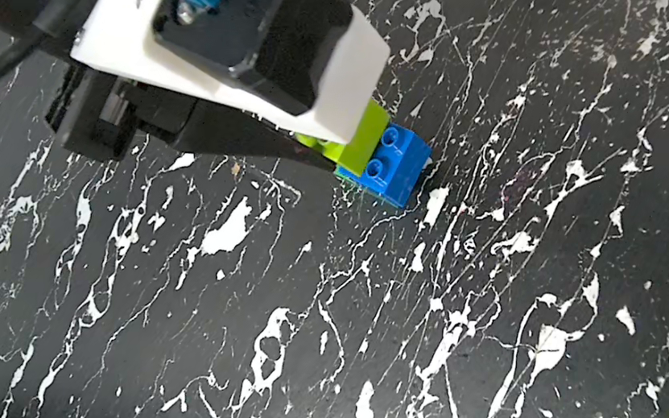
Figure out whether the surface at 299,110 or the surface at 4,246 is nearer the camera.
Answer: the surface at 299,110
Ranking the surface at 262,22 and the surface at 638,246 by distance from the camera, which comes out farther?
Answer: the surface at 638,246
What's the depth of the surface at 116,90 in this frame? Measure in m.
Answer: ~0.194 meters
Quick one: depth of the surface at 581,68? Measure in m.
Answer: ~0.255 meters
